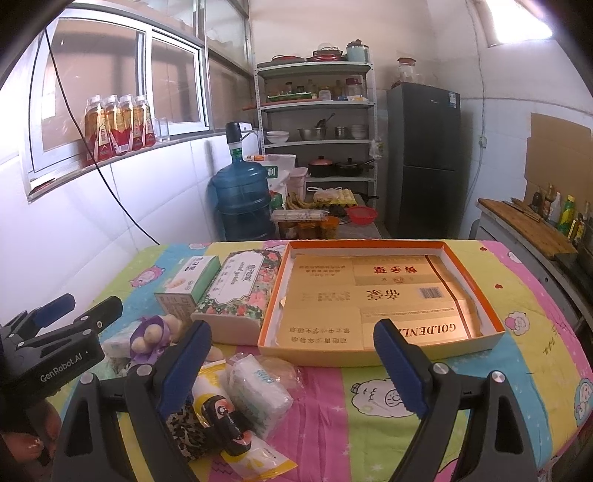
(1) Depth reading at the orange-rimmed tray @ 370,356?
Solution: 0.21 meters
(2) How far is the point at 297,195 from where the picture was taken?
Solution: 1.47 meters
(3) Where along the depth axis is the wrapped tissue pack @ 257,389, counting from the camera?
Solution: 0.15 meters
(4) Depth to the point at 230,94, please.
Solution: 1.59 meters
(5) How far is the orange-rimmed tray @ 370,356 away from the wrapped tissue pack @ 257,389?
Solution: 0.12 meters
